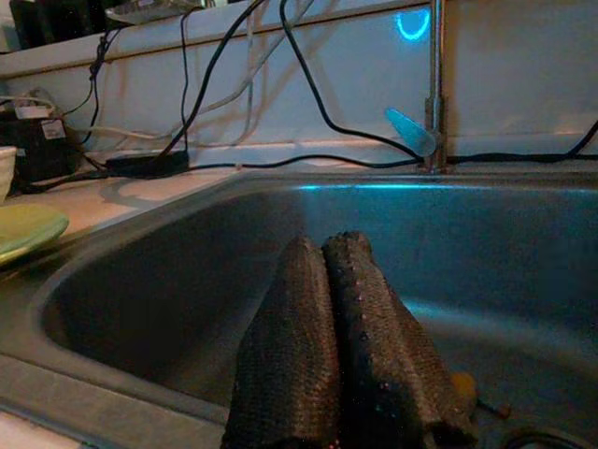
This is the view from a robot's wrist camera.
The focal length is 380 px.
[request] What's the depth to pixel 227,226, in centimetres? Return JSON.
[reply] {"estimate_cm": 45}
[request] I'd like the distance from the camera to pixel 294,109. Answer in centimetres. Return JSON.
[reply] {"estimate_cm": 56}
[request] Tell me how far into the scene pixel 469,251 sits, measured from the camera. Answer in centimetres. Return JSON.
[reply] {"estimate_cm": 42}
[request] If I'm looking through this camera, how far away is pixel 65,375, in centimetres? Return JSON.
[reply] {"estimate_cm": 15}
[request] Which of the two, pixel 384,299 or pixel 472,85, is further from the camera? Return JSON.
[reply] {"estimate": "pixel 472,85"}
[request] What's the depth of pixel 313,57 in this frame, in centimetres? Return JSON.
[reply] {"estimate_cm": 53}
